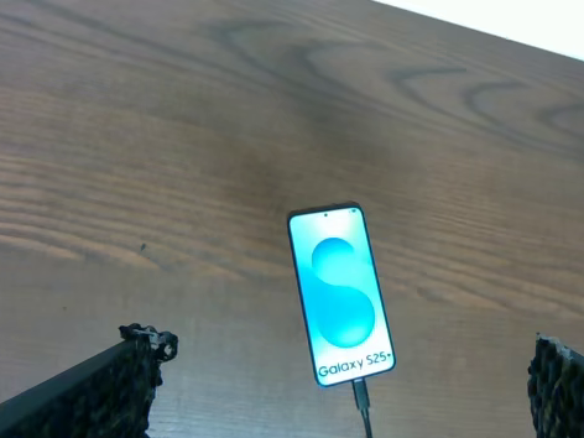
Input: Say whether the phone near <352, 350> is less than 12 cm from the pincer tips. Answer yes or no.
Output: No.
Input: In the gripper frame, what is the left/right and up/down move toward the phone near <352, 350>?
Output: 0.1 cm to the right; 19.2 cm down.
